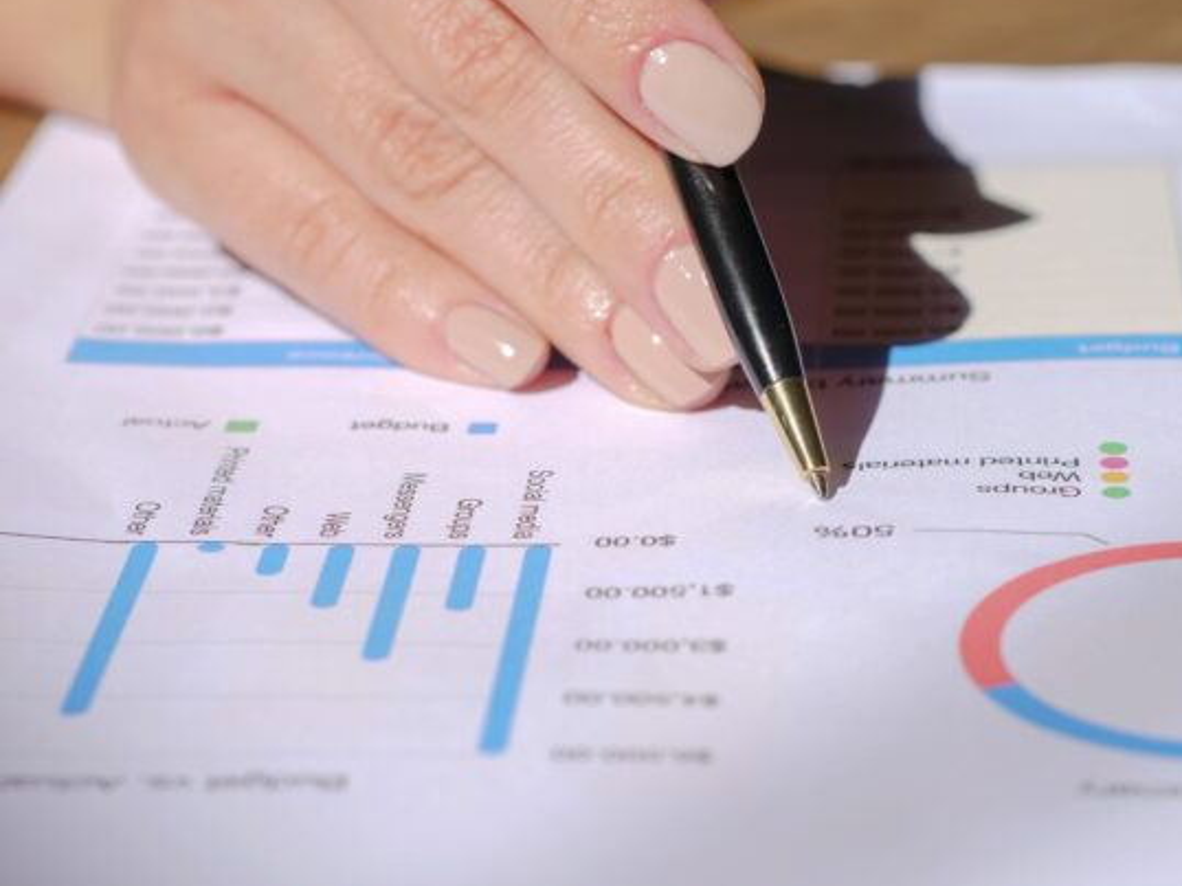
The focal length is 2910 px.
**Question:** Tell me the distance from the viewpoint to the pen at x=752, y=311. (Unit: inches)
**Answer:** 14.9

